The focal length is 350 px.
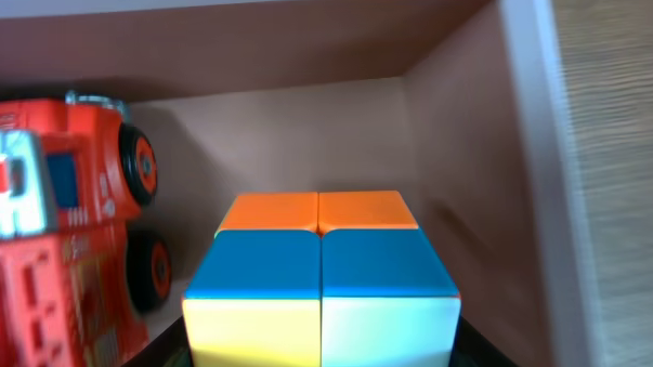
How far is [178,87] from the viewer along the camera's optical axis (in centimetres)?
14.8

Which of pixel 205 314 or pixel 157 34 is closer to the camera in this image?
pixel 205 314

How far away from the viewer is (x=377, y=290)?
2.44 inches

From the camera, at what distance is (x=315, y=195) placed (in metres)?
0.099

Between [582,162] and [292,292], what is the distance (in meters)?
0.205

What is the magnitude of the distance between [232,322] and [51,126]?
94 mm

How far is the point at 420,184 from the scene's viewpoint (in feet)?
0.579

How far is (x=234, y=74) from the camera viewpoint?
143 mm

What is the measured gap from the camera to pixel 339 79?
0.553 ft

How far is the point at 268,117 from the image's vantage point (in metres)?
0.169

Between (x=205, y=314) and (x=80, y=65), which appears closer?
(x=205, y=314)

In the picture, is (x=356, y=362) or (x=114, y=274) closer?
(x=356, y=362)

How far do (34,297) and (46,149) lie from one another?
41 millimetres

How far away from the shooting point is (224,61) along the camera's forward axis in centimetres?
12.8

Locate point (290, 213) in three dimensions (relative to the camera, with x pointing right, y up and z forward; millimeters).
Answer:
(-9, -8, 89)

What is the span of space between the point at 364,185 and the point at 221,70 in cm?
8.5

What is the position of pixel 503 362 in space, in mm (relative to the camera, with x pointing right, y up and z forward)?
(30, -30, 59)

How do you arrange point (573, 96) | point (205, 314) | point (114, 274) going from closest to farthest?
1. point (205, 314)
2. point (114, 274)
3. point (573, 96)

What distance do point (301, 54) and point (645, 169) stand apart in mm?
214

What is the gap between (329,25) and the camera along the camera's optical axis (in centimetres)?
11.2

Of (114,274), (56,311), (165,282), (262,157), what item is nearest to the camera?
(56,311)

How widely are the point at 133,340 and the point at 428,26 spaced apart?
0.151 m

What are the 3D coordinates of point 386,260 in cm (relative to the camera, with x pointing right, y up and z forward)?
(1.2, -1.5, 7.0)
